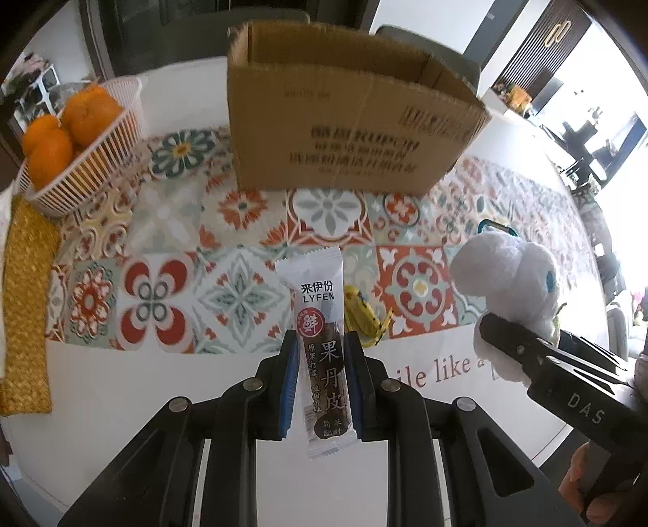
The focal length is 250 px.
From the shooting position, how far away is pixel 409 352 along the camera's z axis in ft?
0.757

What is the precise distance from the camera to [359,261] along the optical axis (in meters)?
0.251

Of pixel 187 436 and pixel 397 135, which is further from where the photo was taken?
pixel 397 135

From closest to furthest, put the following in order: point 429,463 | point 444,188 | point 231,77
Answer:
point 429,463, point 231,77, point 444,188

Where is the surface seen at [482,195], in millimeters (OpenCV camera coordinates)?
(264, -132, 332)

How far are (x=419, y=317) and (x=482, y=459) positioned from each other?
0.214 metres

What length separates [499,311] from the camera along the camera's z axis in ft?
0.379

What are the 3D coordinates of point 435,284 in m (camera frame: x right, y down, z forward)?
(0.129, 0.010, 0.260)

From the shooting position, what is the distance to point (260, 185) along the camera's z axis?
24.6 cm

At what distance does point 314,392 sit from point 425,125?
220 mm

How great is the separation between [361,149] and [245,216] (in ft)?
0.437

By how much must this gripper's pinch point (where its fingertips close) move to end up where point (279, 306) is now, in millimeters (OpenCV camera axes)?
(-38, -7, 93)

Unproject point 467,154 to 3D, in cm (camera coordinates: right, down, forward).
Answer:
(27.0, -22.4, 36.3)

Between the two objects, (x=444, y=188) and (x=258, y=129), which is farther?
(x=444, y=188)

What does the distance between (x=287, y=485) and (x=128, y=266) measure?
0.883 ft

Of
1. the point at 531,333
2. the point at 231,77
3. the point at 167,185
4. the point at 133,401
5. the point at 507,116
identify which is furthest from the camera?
the point at 507,116

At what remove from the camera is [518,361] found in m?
0.098

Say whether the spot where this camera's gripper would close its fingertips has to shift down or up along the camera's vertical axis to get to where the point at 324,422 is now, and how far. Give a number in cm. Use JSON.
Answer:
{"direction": "down", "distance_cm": 3.9}

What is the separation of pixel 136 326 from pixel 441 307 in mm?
320

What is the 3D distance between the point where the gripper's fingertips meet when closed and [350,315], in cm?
9.5

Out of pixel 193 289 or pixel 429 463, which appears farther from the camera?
pixel 193 289

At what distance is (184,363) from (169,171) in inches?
8.82

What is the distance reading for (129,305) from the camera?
0.637ft

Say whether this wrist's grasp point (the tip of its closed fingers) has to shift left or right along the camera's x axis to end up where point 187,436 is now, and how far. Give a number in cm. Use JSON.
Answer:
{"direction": "left", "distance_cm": 3.8}

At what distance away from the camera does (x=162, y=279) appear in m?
0.210

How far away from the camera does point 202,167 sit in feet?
0.839

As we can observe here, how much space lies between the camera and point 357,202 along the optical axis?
27.5 cm
